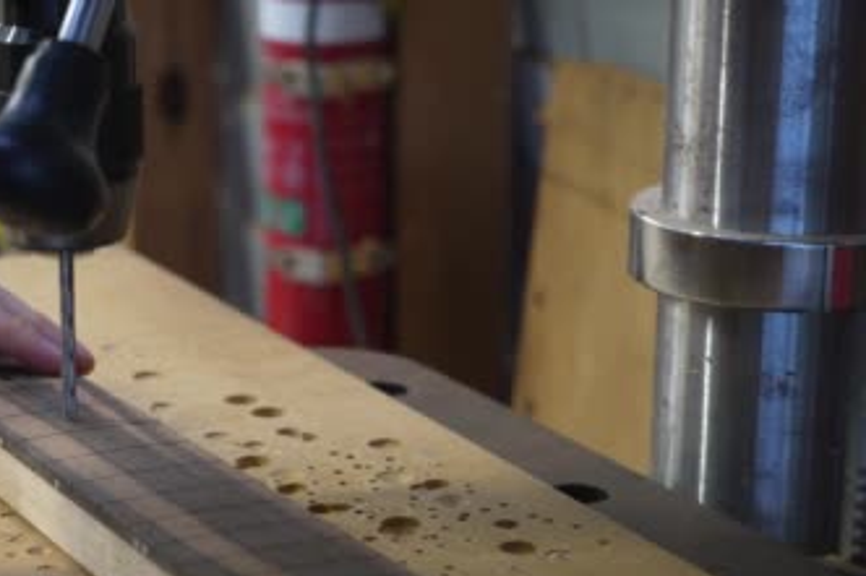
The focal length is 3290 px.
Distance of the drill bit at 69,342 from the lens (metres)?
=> 1.261 metres
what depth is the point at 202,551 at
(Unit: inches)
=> 45.0 inches
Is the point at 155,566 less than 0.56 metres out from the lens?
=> no
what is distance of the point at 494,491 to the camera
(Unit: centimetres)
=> 125.8 centimetres
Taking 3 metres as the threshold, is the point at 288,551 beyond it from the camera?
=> no
